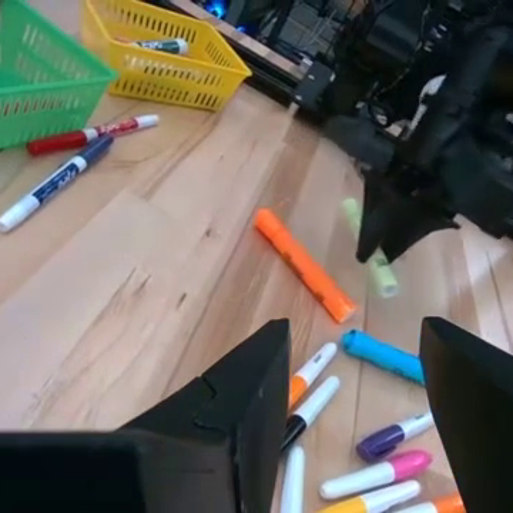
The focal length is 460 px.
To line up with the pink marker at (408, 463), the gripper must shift right.
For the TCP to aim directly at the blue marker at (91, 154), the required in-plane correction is 7.3 inches left and 0.5 inches up.
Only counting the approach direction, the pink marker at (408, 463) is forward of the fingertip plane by 5.3 inches.
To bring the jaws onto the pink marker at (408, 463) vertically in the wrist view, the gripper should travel 6.5 inches down.
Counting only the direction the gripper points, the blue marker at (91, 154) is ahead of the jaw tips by 10.3 inches.
